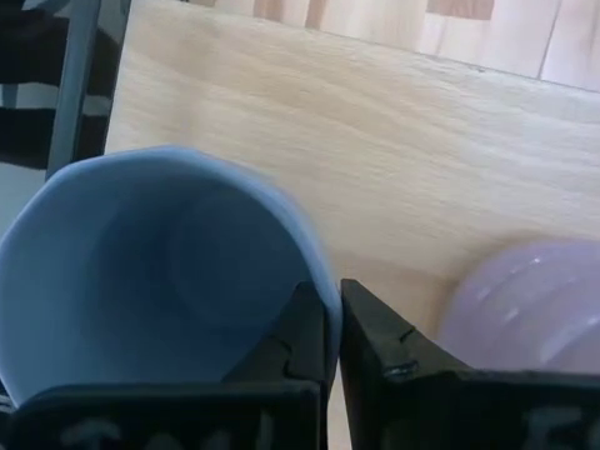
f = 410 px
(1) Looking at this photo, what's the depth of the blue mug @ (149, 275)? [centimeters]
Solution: Roughly 14.7cm.
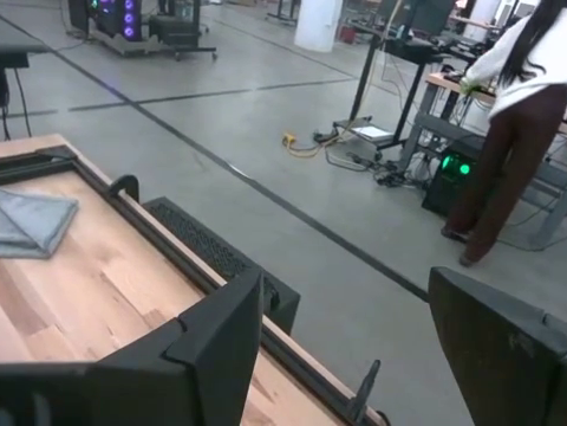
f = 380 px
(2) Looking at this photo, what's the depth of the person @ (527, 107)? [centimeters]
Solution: Roughly 177.7cm.
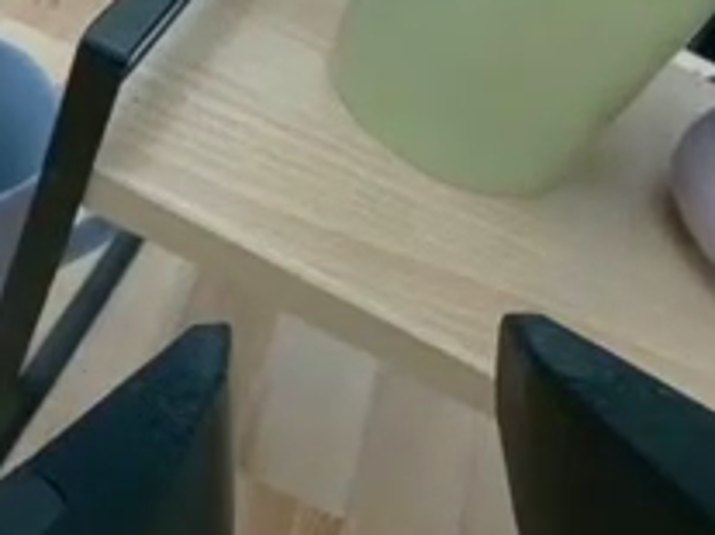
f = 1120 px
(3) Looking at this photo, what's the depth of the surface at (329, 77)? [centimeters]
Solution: Roughly 30.7cm.
